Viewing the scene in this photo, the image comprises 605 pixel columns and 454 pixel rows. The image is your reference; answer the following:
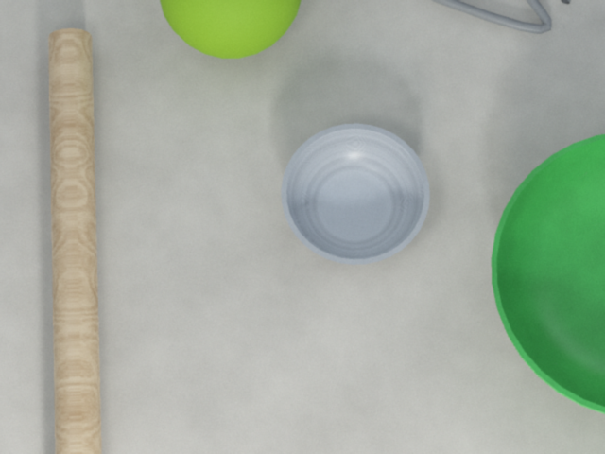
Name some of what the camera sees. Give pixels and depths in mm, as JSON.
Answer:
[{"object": "bowl", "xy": [355, 194], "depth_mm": 1199}]

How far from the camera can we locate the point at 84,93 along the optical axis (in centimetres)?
119.7

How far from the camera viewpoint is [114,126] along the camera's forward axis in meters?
1.215

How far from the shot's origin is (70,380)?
114.4 centimetres

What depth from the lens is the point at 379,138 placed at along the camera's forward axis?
3.909 ft

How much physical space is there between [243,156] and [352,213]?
0.071m

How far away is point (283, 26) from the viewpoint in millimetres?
1187

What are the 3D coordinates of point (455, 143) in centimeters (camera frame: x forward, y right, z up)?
(121.3, 8.7, 4.8)

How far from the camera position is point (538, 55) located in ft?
4.035

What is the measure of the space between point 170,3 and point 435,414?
0.888 ft

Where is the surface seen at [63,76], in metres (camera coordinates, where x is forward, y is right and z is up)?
(1.197, -0.135, 0.085)

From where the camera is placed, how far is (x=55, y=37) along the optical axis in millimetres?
1206

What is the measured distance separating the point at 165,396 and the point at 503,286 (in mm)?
195

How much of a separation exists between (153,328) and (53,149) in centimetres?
11.5

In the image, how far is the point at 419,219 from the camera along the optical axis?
1173mm

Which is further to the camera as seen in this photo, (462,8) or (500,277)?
(462,8)
